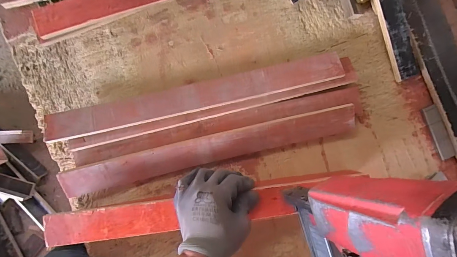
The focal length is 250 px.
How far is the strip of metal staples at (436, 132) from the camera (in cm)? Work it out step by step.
Opposite edges: (428, 106), (449, 158)
True span ≈ 10.3 cm
Span in the image = √((449 - 428)² + (158 - 106)²) = 56 px
Depth = focal length · true span / span in the image = 250 · 10.3 / 56 = 46.0 cm
